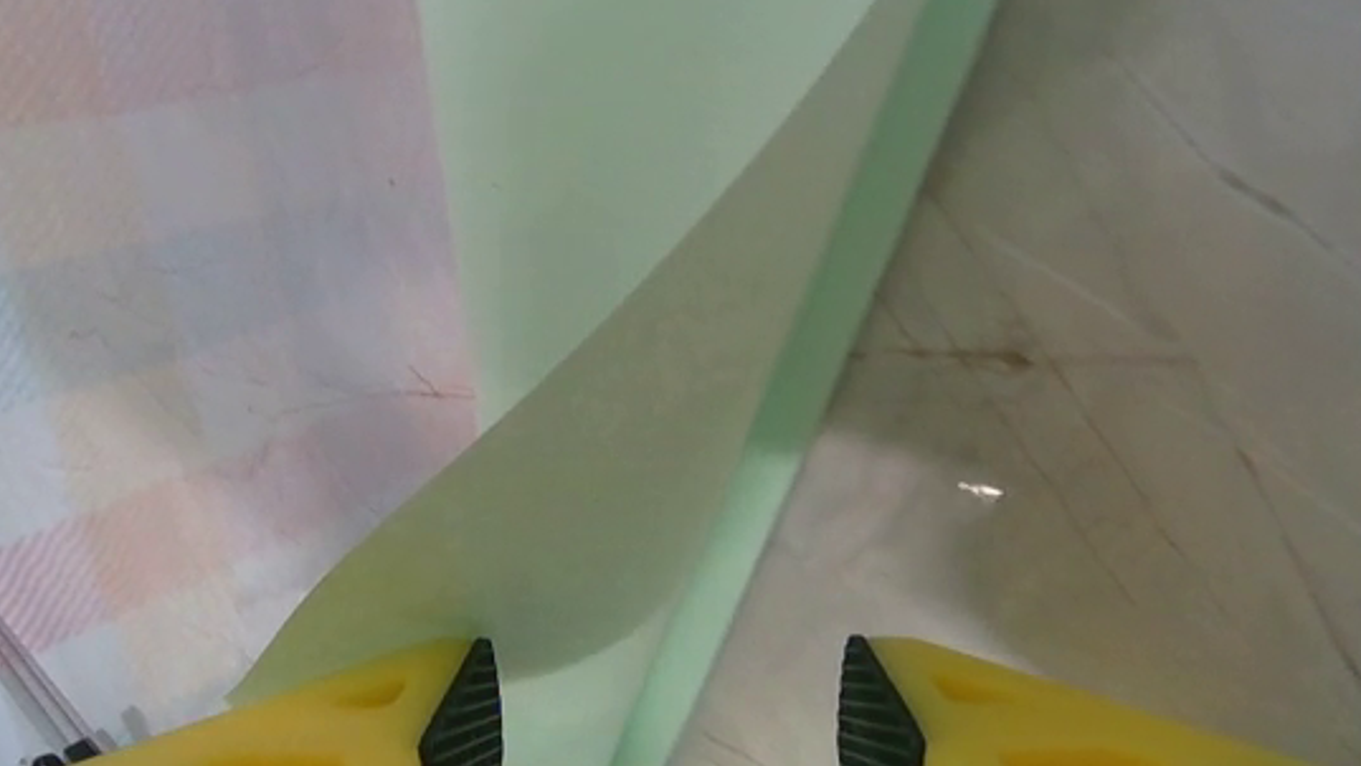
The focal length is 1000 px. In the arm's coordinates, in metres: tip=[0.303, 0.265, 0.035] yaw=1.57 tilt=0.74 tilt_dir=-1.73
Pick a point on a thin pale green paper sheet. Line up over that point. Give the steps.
Thin pale green paper sheet: pixel (672, 6)
Spot straight below the gripper: (819, 569)
Gap right in the image ≈ -0.017 m
Gap up in the image ≈ 0.059 m
Image right, in the arm's axes = (cos(yaw), sin(yaw)) = (cos(1.57), sin(1.57)) = (0.001, 1.000)
Image up, in the arm's axes = (-sin(yaw), cos(yaw)) = (-1.000, 0.001)
Move = gap right × image right + gap up × image up = -0.017 × (0.001, 1.000) + 0.059 × (-1.000, 0.001) = (-0.059, -0.017) m
Goal = tip + move = (0.303, 0.265) + (-0.059, -0.017) = (0.244, 0.248) m
Distance to move = √((-0.059)² + (-0.017)²) = 0.061 m
Lined up to begin with (within 0.02 m)? 0.061 ≥ 0.02, so no
